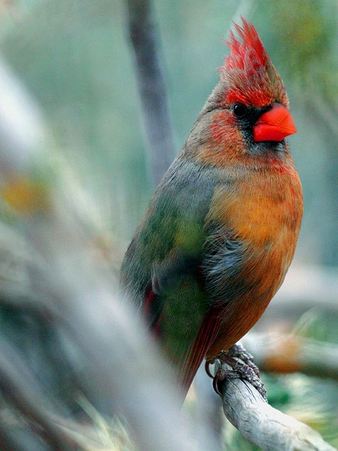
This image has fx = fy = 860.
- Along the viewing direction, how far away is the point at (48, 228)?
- About 19.7 cm.
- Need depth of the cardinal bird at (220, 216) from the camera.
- About 36.8 cm.
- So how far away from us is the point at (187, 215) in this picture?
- About 36.6 cm.
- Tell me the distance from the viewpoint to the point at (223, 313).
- About 36.5 cm.
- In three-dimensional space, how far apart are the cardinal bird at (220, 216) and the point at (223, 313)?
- About 4.1 cm.
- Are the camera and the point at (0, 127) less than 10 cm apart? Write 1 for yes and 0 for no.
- 0
